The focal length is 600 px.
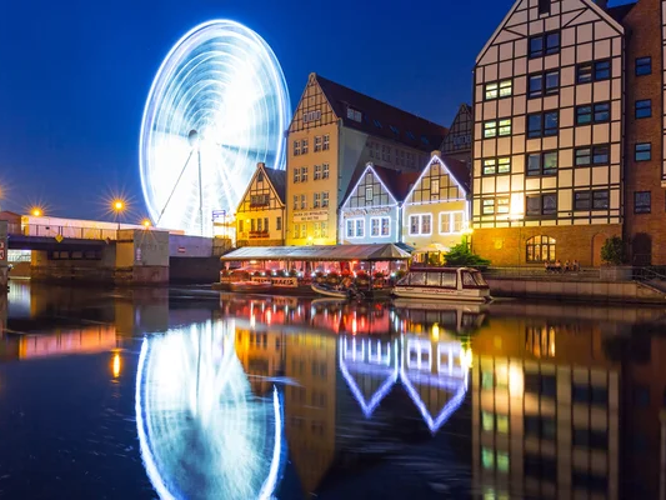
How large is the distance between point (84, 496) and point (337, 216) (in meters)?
51.6

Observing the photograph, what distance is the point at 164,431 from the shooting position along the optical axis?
373 inches

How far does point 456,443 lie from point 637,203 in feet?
126

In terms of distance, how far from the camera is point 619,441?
357 inches

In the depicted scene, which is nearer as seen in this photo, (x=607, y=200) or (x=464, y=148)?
(x=607, y=200)

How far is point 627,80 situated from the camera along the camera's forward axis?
42615mm

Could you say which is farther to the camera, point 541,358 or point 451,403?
point 541,358

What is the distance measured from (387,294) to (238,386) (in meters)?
29.4

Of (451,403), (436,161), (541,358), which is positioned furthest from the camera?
(436,161)

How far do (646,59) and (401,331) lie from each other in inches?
1252

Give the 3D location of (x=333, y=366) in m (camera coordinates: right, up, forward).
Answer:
(0.00, -2.91, 15.02)

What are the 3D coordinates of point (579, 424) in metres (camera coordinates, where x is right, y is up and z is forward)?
(4.05, -2.87, 9.99)

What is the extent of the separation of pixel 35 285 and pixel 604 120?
188ft

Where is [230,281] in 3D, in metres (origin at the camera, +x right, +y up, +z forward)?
(-9.08, -2.82, 53.37)

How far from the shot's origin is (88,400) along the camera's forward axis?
11.6 meters

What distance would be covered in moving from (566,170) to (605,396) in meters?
34.5

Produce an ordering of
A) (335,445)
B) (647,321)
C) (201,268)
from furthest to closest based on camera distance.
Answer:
(201,268), (647,321), (335,445)

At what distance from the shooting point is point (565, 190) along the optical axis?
43.3m

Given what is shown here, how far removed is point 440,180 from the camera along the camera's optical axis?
50.7 m

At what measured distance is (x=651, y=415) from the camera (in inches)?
414

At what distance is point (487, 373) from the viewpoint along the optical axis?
46.7 feet

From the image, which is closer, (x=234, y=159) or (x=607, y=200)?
(x=607, y=200)

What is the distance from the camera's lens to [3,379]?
13.4 meters
